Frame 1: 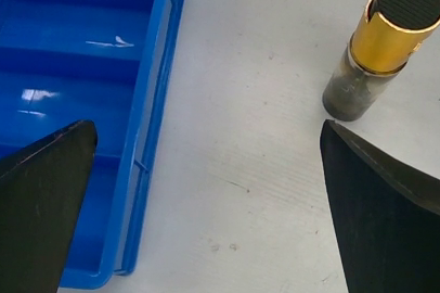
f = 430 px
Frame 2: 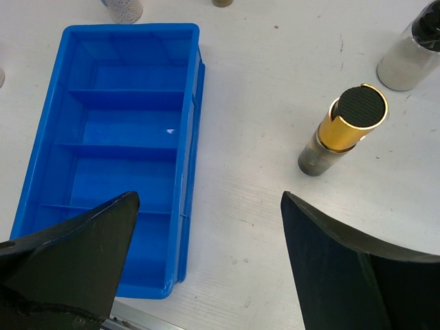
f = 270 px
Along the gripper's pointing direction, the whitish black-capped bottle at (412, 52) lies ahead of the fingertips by 252 millimetres.
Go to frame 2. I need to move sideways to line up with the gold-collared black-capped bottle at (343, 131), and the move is 113 millimetres right.
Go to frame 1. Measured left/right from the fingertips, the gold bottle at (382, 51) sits 105 millimetres right.
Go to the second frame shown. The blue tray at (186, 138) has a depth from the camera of 325 millimetres.
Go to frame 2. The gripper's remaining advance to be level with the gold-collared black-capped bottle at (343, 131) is 92 millimetres.
